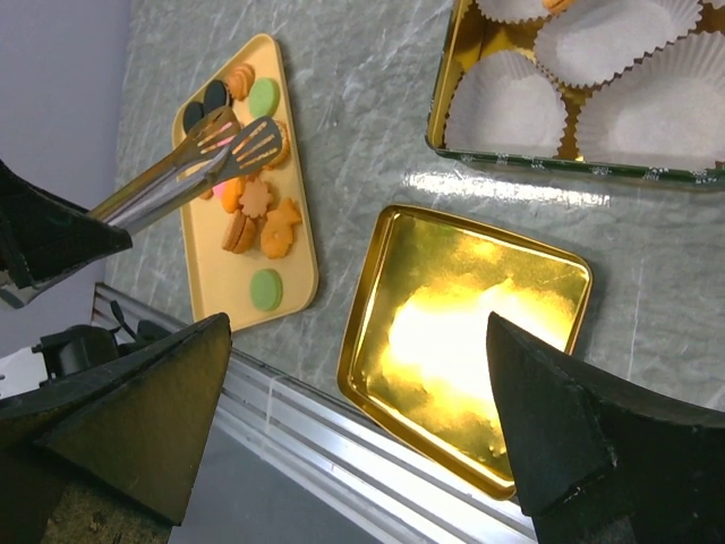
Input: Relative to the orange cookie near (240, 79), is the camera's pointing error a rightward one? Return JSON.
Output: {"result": "yes"}
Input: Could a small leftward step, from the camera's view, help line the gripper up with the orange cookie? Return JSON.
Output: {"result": "yes"}
